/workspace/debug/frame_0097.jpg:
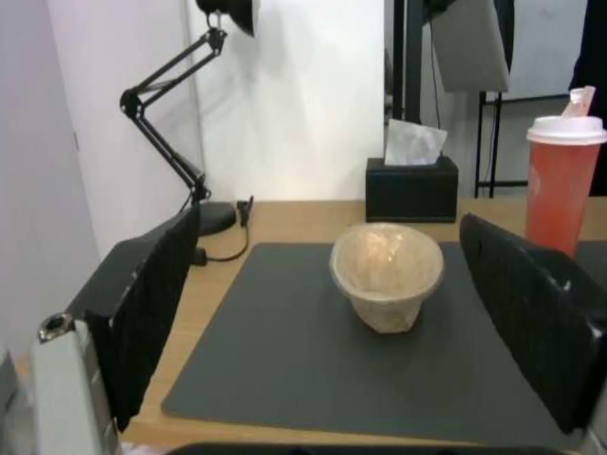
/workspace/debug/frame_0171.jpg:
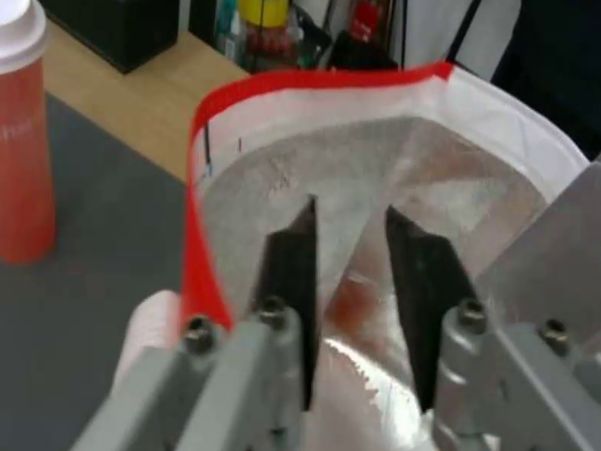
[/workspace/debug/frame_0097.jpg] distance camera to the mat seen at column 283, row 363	42.0 centimeters
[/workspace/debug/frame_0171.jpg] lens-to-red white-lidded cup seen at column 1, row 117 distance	28.2 centimeters
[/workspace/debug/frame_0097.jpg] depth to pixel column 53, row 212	95.8 centimeters
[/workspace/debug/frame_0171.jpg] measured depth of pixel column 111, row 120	51.0 centimeters
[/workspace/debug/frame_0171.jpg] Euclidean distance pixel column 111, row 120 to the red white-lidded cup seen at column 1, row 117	23.5 centimeters
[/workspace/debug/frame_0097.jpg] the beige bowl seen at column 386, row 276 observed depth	52.1 centimeters
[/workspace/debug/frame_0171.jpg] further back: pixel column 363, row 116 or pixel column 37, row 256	pixel column 37, row 256
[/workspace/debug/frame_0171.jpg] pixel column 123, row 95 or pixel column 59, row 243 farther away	pixel column 123, row 95
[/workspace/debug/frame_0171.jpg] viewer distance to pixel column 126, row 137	50.3 centimeters
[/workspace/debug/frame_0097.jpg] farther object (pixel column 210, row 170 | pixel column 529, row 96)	pixel column 529, row 96
